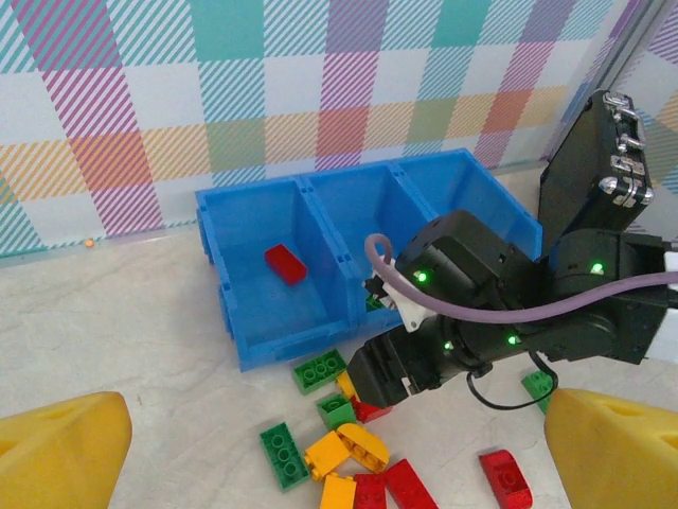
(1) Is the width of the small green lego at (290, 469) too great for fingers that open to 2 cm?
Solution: Yes
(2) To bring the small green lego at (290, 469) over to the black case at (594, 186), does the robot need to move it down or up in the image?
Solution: Up
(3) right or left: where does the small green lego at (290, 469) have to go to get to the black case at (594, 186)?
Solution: Right
